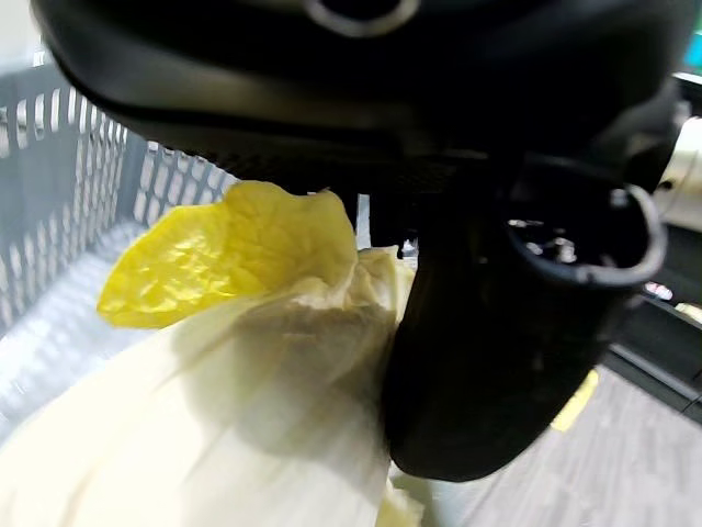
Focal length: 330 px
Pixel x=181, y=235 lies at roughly 9.3 cm from the camera.
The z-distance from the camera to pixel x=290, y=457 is 7.3 cm.
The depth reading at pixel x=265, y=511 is 6.9 cm.
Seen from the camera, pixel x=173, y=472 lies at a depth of 6.7 cm.
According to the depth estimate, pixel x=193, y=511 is 6.5 cm from the camera.
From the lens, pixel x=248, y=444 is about 7.2 cm away.
